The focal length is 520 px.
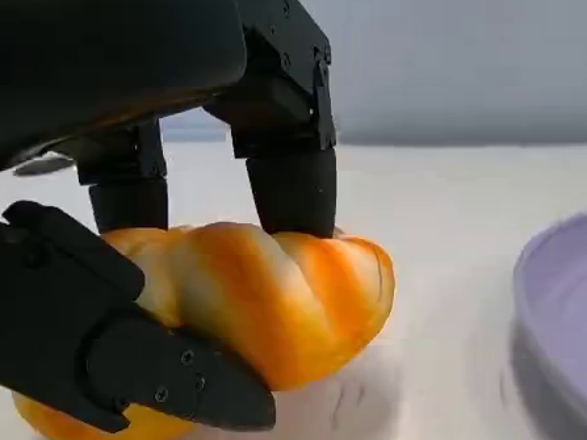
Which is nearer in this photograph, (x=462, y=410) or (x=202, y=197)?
(x=462, y=410)

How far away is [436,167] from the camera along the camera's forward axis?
0.355 metres

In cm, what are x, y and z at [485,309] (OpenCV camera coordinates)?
(7.4, 3.5, 20.5)

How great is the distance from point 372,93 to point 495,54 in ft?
0.316

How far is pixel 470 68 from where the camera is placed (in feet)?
1.342

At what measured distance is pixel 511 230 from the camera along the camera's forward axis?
264 millimetres

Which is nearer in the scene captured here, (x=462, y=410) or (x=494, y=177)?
(x=462, y=410)

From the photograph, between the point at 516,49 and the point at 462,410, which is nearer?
the point at 462,410

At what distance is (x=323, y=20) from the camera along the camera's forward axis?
416 mm

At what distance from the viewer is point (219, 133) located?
485 mm

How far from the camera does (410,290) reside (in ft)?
0.724

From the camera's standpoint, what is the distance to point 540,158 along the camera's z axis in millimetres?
363

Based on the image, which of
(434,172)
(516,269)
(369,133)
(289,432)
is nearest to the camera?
(289,432)

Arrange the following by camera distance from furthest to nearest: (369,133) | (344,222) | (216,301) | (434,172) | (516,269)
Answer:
(369,133)
(434,172)
(344,222)
(516,269)
(216,301)

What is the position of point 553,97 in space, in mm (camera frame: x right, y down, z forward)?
(197, -94, 406)

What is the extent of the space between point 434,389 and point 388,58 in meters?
0.313

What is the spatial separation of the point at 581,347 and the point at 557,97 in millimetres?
291

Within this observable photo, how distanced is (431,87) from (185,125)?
0.225 m

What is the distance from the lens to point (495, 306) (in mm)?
206

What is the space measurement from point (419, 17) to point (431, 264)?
0.786ft

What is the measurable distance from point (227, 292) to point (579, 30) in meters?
0.376

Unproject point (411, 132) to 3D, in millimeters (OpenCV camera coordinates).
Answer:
(99, -74, 443)

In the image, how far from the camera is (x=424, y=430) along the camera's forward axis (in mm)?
153
